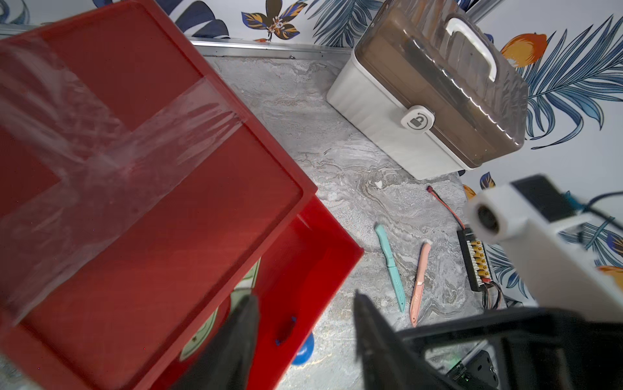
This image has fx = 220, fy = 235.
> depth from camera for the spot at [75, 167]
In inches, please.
5.2
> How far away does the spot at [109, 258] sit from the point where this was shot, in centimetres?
13.0
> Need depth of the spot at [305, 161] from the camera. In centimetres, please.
44.5
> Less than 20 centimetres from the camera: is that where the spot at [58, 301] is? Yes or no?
Yes.
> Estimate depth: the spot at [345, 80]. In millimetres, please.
426
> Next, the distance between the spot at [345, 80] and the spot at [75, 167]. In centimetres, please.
40.7
